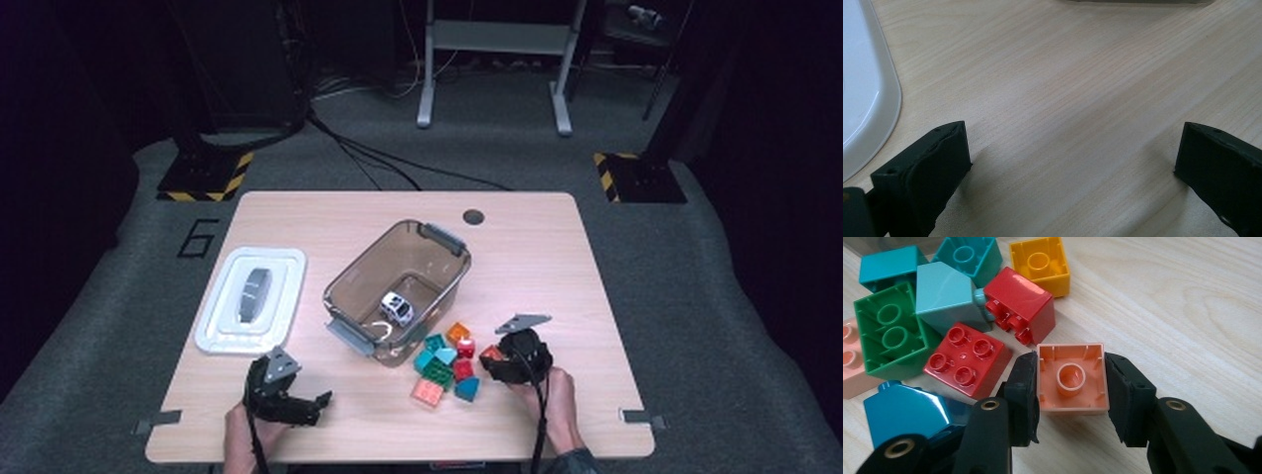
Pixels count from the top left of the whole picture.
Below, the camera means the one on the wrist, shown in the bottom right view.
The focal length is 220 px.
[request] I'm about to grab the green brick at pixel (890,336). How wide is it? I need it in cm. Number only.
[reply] 3.4
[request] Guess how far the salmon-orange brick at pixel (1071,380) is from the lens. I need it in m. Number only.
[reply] 0.095
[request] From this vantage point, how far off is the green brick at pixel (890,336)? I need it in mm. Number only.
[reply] 115
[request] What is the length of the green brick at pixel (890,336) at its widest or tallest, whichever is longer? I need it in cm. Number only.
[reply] 5.2
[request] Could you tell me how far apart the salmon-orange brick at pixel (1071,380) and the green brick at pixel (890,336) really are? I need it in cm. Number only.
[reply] 10.0
